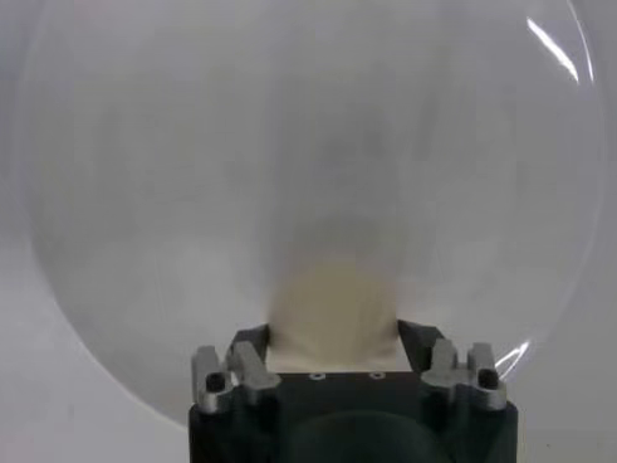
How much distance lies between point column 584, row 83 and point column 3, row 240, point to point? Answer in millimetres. 329 millimetres
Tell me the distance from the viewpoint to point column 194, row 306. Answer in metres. 0.234 metres
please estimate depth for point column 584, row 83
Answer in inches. 9.0 inches
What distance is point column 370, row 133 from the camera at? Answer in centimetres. 23.5 centimetres
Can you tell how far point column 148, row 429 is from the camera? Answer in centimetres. 24.5 centimetres
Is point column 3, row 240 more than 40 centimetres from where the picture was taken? nope
